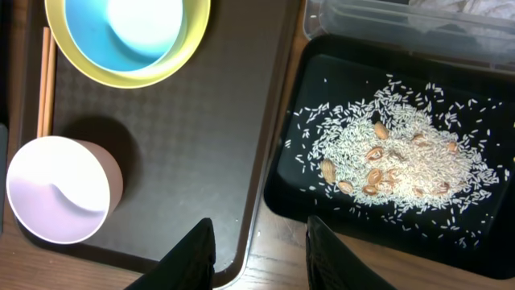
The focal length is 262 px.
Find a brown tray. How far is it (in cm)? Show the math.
Location: (201, 161)
Endpoints: (53, 103), (270, 147)
Apparent size = sqrt((270 - 53)^2 + (147 - 103)^2) = 221 px
Real size: about 27.1 cm
Distance from the camera = focal length * real size / apparent size = 262 * 27.1 / 221 = 32.1 cm
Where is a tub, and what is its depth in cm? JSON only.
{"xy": [386, 23], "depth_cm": 26.6}
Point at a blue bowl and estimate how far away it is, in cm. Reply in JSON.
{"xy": [137, 29], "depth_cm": 29.6}
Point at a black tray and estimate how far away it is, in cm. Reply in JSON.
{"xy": [290, 189], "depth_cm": 30.7}
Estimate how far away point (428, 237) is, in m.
0.299
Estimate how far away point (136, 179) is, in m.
0.321
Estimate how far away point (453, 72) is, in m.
0.272
